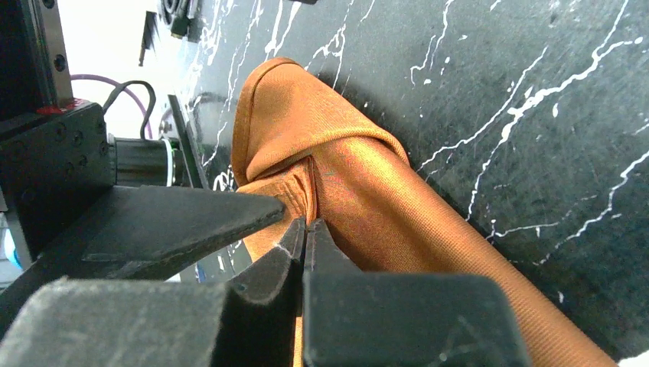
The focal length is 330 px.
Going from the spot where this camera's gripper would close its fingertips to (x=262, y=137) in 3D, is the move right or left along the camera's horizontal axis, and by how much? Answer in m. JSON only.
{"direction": "left", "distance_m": 0.022}

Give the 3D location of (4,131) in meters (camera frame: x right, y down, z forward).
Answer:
(-0.093, -0.016, 0.096)

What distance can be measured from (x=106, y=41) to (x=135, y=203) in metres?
0.490

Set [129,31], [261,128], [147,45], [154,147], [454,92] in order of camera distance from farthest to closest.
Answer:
[147,45], [129,31], [154,147], [261,128], [454,92]

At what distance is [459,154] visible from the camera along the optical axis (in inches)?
4.06

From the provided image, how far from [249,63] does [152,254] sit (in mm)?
156

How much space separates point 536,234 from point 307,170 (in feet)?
0.298

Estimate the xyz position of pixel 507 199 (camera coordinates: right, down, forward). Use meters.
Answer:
(0.051, 0.003, 0.092)

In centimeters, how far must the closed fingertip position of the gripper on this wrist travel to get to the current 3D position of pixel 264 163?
3.5

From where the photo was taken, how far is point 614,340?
0.241ft

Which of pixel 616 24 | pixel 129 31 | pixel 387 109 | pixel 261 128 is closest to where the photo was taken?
pixel 616 24

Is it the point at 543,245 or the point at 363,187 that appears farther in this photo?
the point at 363,187

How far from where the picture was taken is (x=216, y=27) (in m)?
0.277

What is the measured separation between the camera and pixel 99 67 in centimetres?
51.5

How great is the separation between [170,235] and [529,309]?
0.115 meters

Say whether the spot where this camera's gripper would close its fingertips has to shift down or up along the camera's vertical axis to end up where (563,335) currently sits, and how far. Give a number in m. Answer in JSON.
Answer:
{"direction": "down", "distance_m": 0.017}

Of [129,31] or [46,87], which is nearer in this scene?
[46,87]

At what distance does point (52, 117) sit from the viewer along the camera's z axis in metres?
0.110

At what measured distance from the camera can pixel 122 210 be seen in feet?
0.428

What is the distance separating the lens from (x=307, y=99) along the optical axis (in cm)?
13.9

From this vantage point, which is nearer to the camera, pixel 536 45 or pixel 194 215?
pixel 536 45

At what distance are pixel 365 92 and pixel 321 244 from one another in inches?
2.62

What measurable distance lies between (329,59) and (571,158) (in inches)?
4.28

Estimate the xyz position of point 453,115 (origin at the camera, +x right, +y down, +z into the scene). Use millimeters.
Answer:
(41, -23, 105)

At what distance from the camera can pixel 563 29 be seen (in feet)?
0.267

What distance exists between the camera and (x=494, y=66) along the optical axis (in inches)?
3.73

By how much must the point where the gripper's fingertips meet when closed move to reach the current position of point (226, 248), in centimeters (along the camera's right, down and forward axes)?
(-7.0, 3.2, 11.4)
